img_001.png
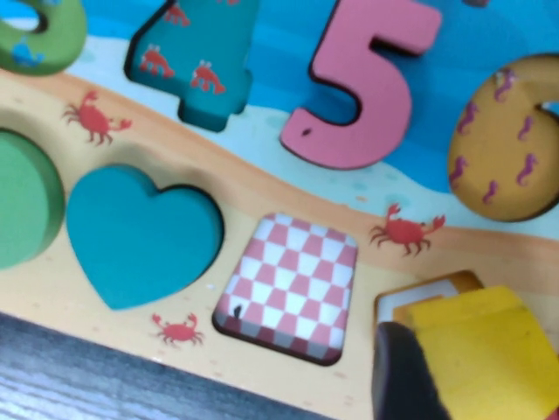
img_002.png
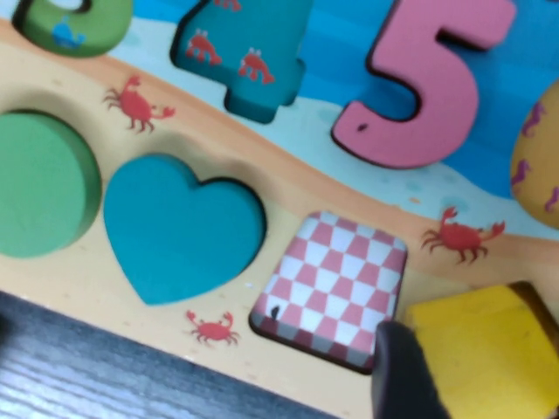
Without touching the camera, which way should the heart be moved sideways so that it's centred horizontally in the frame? Right.
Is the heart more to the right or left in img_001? Left.
